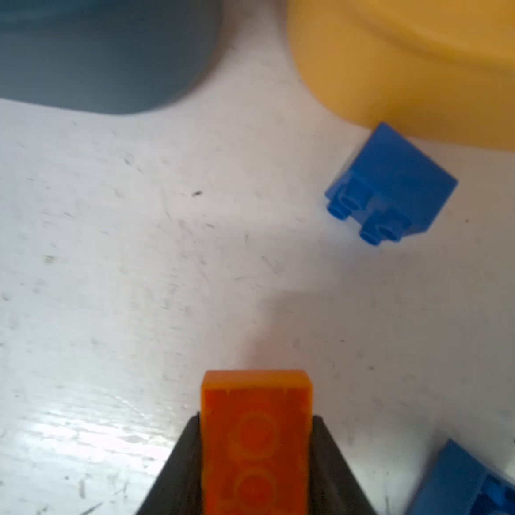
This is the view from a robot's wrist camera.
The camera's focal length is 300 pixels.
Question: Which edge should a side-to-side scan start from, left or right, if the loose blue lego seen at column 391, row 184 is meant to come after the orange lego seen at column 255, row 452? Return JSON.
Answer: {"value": "left"}

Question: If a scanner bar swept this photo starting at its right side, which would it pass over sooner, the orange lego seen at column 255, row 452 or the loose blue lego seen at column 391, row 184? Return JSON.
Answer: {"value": "the loose blue lego"}

